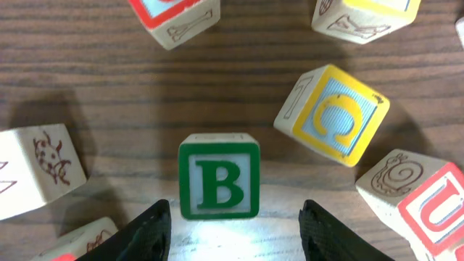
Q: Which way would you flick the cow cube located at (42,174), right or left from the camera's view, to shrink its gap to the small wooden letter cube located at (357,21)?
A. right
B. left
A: A
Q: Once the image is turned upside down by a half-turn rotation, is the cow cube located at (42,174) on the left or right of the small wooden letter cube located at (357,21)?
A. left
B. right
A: B
